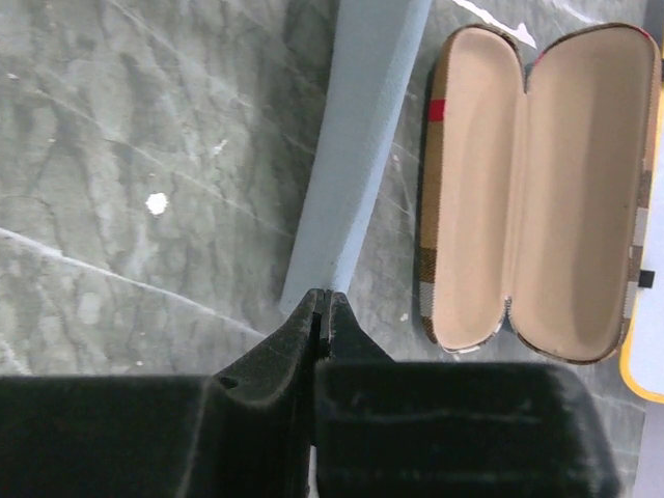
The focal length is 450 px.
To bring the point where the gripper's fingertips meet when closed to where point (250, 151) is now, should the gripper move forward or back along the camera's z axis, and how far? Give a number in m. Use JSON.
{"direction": "forward", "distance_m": 0.021}

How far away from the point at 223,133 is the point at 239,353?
0.084 m

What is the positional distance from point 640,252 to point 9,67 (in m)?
0.244

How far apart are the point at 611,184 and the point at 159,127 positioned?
0.198 meters

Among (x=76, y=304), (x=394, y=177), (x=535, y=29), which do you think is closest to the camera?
(x=76, y=304)

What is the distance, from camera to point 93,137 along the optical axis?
14.0cm

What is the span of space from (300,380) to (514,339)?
0.809ft

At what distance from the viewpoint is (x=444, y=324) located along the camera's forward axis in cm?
22.1

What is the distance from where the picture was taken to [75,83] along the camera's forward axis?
13.6cm

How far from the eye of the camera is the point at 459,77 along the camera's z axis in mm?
226

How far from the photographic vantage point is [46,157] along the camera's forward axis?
134 millimetres

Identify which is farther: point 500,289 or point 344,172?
point 500,289

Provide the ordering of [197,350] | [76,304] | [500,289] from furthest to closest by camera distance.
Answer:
[500,289]
[197,350]
[76,304]

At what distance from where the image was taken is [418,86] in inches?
8.47

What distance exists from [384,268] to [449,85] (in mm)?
89

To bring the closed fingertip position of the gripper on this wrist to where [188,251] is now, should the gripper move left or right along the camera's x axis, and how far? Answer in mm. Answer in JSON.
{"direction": "left", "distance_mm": 49}

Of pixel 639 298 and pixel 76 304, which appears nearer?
pixel 76 304

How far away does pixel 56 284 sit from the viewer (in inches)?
5.48

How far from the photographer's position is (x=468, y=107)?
23.6cm

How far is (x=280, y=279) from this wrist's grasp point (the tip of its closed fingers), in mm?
40

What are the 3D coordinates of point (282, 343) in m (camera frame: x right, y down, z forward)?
(-0.010, 0.020, 0.096)

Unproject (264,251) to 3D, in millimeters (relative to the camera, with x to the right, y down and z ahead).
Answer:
(-27, 1, 178)

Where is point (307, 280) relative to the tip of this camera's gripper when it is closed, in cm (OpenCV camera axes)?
(-0.7, -0.6, 1.9)

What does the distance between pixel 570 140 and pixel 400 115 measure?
0.092 meters

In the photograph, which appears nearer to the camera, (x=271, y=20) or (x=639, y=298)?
(x=271, y=20)

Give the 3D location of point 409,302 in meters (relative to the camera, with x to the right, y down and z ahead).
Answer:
(0.039, 0.027, 0.229)

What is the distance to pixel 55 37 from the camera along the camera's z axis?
0.132 metres
